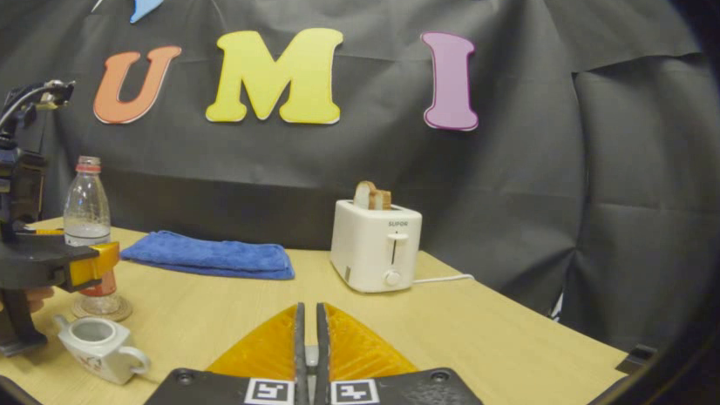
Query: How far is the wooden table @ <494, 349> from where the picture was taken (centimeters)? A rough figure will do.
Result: Around 28 cm.
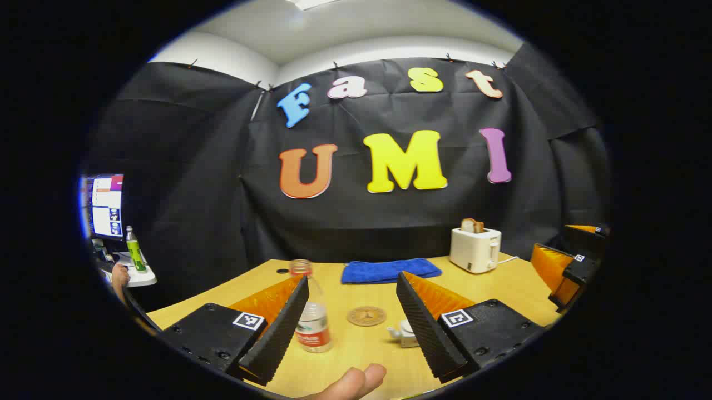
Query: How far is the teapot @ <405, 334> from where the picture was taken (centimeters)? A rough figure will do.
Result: Around 23 cm.
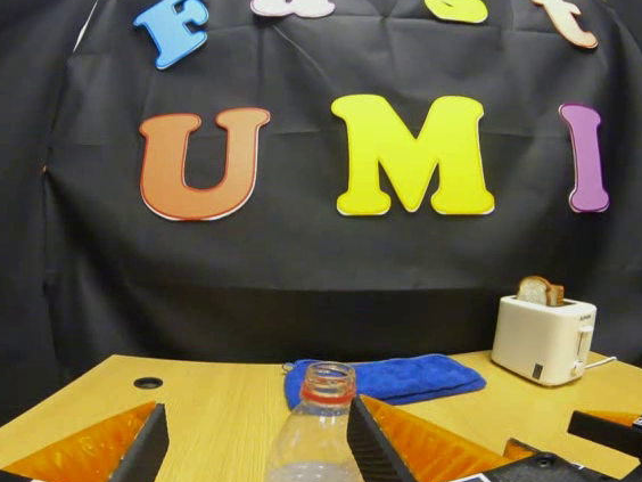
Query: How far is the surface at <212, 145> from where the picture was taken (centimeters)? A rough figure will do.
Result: Around 72 cm.
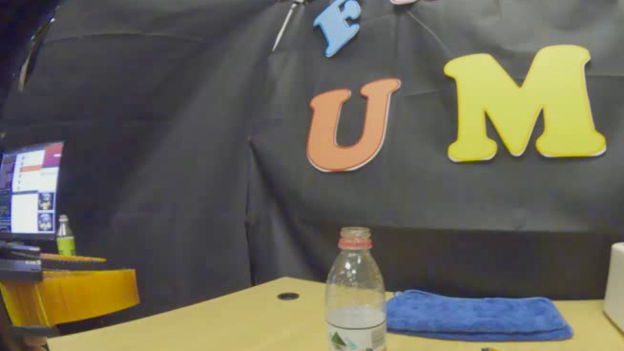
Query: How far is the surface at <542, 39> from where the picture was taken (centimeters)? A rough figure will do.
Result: Around 51 cm.
